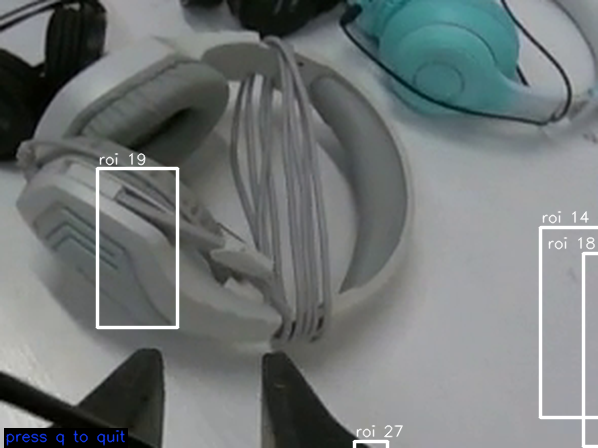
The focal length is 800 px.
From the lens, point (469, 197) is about 21 in away.
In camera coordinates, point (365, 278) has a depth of 17 in.
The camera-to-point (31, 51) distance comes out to 21 in.
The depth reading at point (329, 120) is 20 in.
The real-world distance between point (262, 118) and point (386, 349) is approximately 7 in.
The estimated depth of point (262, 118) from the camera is 20 in.
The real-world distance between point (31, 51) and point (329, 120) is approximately 8 in.
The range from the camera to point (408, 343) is 18 in.
